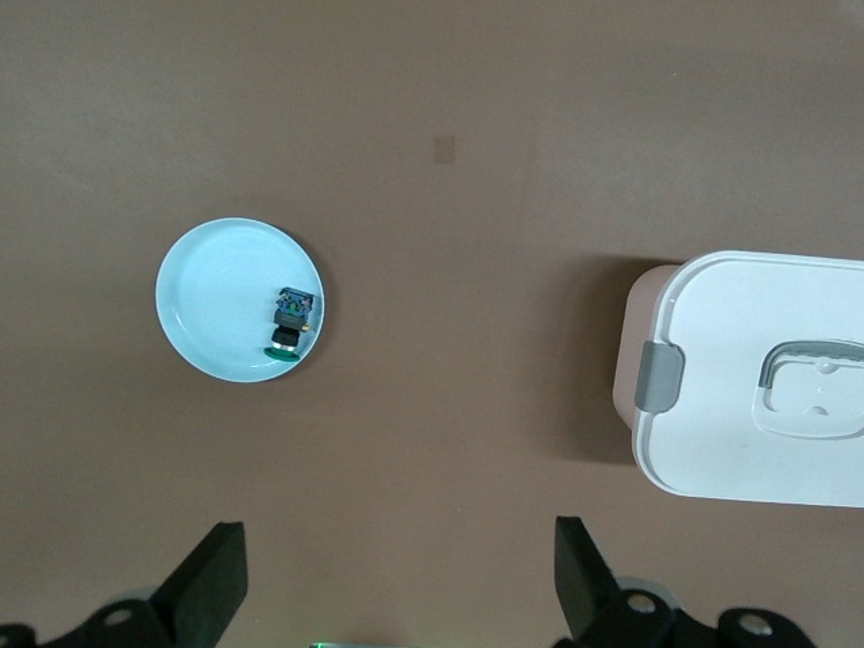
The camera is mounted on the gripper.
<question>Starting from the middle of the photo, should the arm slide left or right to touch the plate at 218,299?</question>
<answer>left</answer>
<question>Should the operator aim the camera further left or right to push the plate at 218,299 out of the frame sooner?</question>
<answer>right</answer>
